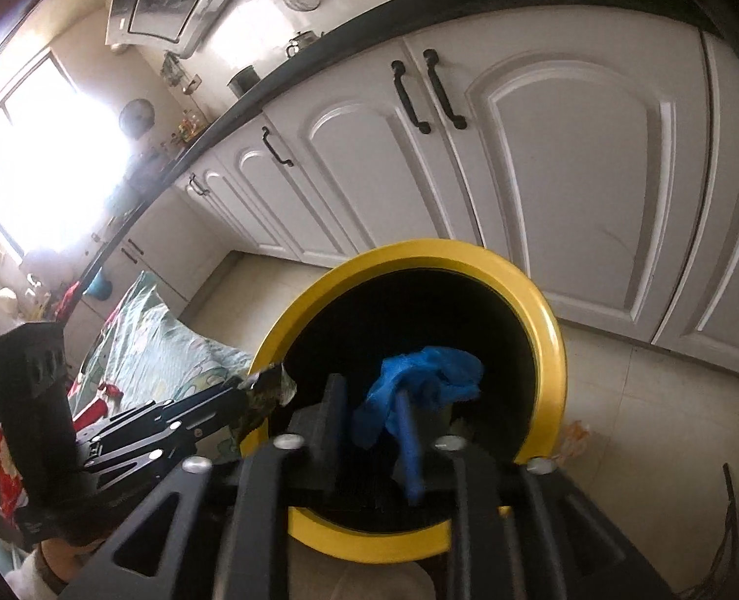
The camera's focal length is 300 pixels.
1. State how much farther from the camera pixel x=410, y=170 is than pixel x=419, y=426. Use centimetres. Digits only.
41.7
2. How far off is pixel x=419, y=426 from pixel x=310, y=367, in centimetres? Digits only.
24.1
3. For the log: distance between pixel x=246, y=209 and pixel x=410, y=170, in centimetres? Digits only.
81.1
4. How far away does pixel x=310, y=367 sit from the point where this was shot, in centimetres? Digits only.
31.3
